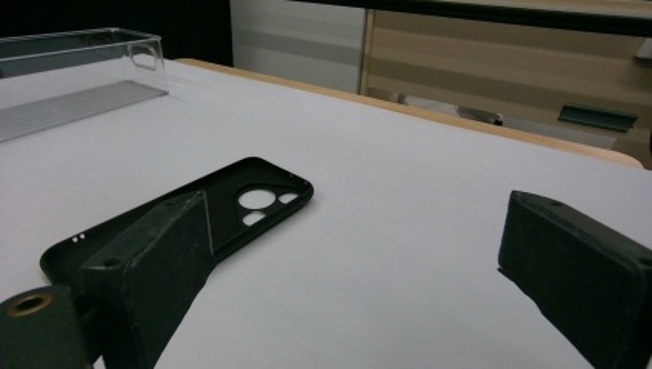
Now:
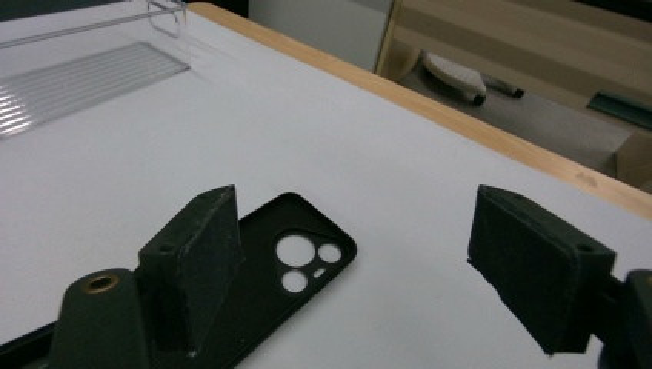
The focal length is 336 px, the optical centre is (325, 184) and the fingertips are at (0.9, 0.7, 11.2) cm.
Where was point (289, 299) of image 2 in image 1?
[248, 231]
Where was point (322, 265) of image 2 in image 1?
[280, 205]
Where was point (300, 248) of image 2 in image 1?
[262, 197]
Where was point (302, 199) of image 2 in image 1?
[264, 161]
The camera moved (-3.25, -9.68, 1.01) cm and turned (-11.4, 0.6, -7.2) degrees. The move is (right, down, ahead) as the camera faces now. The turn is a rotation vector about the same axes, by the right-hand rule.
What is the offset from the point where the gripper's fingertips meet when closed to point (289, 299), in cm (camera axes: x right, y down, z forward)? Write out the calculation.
Match in image 1: (248, 231)
Lens distortion: small
With the camera's turn undone = (248, 231) rotated by (11.4, -0.6, 7.2) degrees = (244, 154)
Parallax in y = 154 - 299 = -145 px
Pixels from centre = 154 - 184 = -30 px
Depth = (focal length * move down - pixels from centre * move ahead) / parallax = (336 * (-9.68) - (-30) * 1.01) / (-145) = (-3252.48 - (-30.3)) / (-145) = -3222.18 / (-145) = 22.2 cm
Right of the camera = (x - centre x) * depth / focal length = (289 - 325) * 22.2 / 336 = -2.4 cm
Down from the camera = (y - centre y) * depth / focal length = (299 - 184) * 22.2 / 336 = 7.6 cm
Offset = (right, down, depth) - fingertips = (-2.4, 7.6, 22.2) - (0.9, 0.7, 11.2) = (-3.3, 6.9, 11.0) cm
Is that point where the fingertips would close? no
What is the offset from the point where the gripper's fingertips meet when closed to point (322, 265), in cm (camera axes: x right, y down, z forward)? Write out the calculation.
Match in image 1: (280, 205)
Lens distortion: small
With the camera's turn undone = (280, 205) rotated by (11.4, -0.6, 7.2) degrees = (278, 132)
Parallax in y = 132 - 265 = -133 px
Pixels from centre = 132 - 184 = -52 px
Depth = (focal length * move down - pixels from centre * move ahead) / parallax = (336 * (-9.68) - (-52) * 1.01) / (-133) = (-3252.48 - (-52.52)) / (-133) = -3199.96 / (-133) = 24.1 cm
Right of the camera = (x - centre x) * depth / focal length = (322 - 325) * 24.1 / 336 = -0.2 cm
Down from the camera = (y - centre y) * depth / focal length = (265 - 184) * 24.1 / 336 = 5.8 cm
Offset = (right, down, depth) - fingertips = (-0.2, 5.8, 24.1) - (0.9, 0.7, 11.2) = (-1.1, 5.1, 12.9) cm
Is that point where the fingertips would close? no
